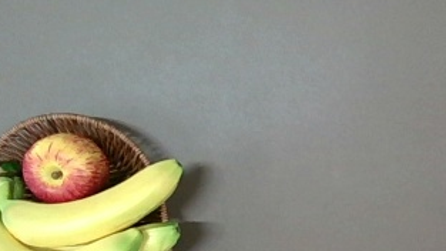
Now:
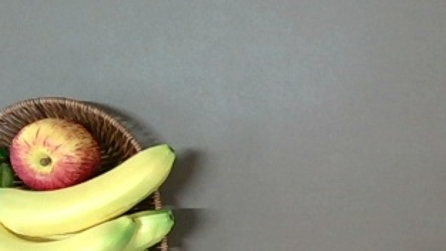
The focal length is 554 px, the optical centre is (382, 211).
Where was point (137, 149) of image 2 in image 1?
[145, 163]
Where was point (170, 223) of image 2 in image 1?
[176, 235]
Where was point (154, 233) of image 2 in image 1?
[161, 245]
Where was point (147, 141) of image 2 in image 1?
[155, 156]
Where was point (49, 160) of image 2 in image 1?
[60, 173]
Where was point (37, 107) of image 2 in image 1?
[49, 123]
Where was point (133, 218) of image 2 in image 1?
[140, 231]
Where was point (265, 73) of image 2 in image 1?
[271, 91]
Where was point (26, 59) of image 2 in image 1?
[39, 76]
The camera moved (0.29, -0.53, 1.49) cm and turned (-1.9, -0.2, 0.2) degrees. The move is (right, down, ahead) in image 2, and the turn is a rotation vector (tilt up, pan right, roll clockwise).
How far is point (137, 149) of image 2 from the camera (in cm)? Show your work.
In image 1: (145, 163)
Lens distortion: small
Corrected for the turn = (145, 163) rotated by (1.9, 0.2, -0.2) degrees = (146, 145)
Parallax in x = 146 - 137 = 9 px, too small to triangulate
Estimated depth ≈ 54.4 cm
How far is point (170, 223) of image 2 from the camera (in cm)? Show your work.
In image 1: (176, 235)
Lens distortion: small
Corrected for the turn = (176, 235) rotated by (1.9, 0.2, -0.2) degrees = (178, 217)
Parallax in x = 178 - 170 = 8 px, too small to triangulate
Estimated depth ≈ 54.3 cm
